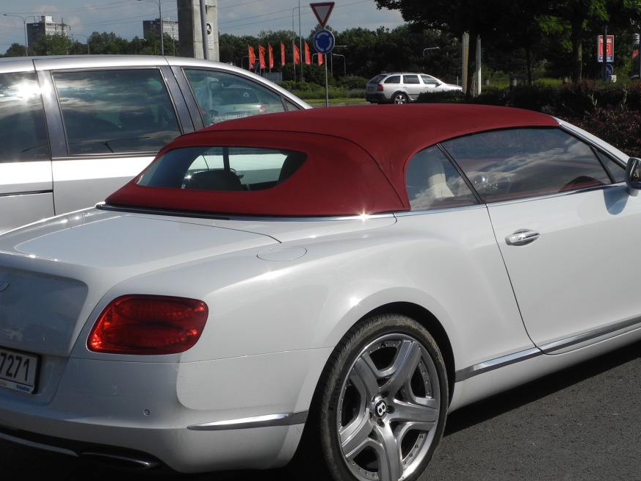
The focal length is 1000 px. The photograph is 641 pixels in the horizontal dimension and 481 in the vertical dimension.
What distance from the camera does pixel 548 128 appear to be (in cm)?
471

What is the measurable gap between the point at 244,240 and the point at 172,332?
557 mm

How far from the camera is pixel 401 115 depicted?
4.38 metres

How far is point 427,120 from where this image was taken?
4311 millimetres

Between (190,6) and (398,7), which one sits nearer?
(190,6)

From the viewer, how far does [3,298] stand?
349cm

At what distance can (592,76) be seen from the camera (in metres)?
44.5

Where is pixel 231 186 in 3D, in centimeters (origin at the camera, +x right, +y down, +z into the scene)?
(-36, -22, 412)

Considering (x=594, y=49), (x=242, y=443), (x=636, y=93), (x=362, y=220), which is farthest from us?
(x=594, y=49)

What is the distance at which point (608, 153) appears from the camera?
15.9 ft

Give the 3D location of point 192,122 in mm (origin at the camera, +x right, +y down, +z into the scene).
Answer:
(-851, -784, 6668)

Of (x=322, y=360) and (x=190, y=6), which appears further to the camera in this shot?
(x=190, y=6)

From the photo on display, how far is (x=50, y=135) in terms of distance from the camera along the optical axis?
6054mm

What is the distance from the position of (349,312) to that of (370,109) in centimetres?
147

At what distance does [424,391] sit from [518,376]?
621mm

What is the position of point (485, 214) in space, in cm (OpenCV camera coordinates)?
(69, -11, 411)

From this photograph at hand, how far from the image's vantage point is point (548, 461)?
3.94m

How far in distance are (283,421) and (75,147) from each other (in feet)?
11.1

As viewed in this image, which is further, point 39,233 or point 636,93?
point 636,93

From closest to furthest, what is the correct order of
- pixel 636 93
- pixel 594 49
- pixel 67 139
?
pixel 67 139 → pixel 636 93 → pixel 594 49

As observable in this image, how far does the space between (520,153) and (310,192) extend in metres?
1.16

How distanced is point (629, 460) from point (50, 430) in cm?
221

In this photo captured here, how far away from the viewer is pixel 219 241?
11.6 feet
